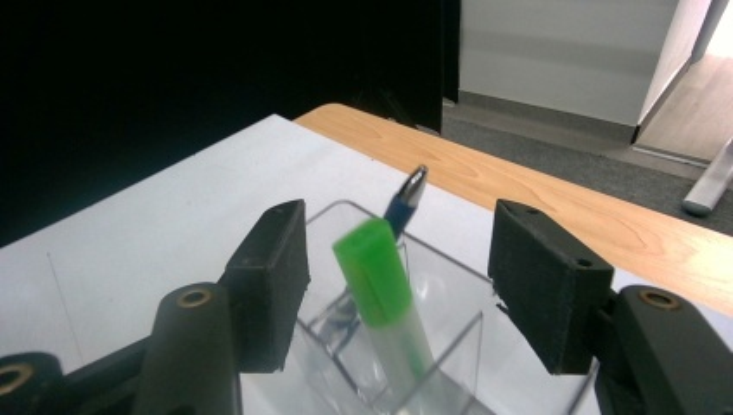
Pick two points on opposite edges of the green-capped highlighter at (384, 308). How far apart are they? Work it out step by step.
Actual size ≈ 2.1 cm
Edges: (362, 317), (410, 298)
Size in the image = √((410 - 362)² + (317 - 298)²) = 52 px
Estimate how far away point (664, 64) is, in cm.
132.0
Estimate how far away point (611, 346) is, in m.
0.067
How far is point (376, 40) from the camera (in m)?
1.243
